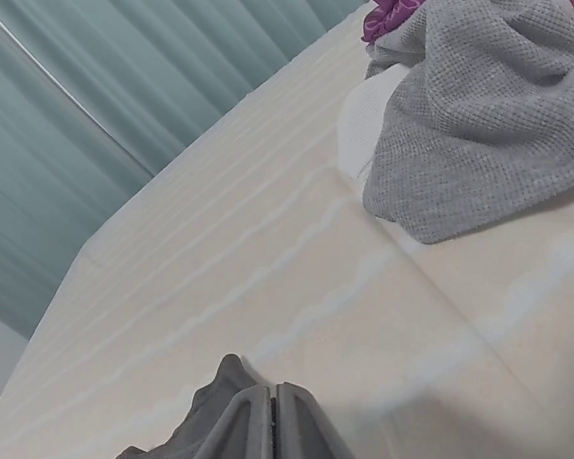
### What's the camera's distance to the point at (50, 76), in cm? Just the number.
111.9

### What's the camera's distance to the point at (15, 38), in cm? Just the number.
100.3

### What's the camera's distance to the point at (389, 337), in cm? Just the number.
16.6

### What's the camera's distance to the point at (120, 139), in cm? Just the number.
131.4

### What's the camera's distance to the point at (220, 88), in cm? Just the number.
128.0

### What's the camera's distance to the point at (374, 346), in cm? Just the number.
16.9

